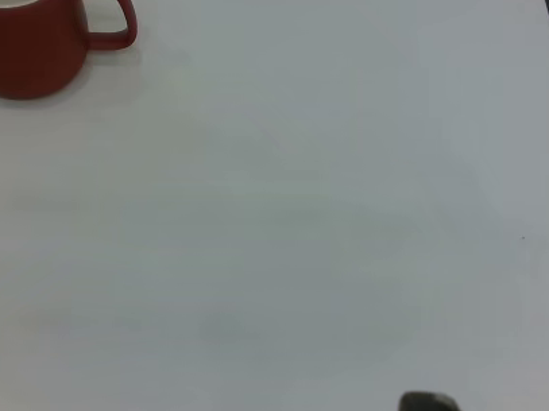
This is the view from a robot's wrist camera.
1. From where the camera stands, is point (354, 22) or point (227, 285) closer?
Point (227, 285)
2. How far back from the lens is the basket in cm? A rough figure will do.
Not in this picture
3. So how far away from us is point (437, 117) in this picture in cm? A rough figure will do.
58cm
